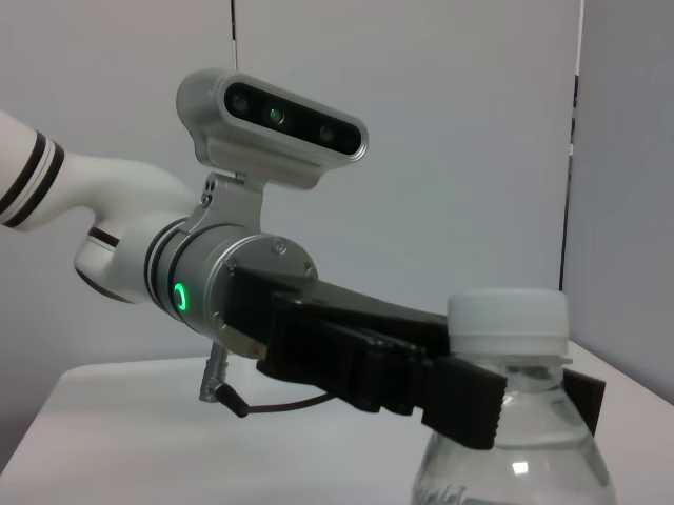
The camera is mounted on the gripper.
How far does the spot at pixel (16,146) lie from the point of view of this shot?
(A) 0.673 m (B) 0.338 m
(B)
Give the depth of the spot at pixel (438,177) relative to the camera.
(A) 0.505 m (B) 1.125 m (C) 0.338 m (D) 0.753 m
(D)
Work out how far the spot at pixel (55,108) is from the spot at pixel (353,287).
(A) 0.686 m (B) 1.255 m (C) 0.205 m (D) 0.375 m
(D)
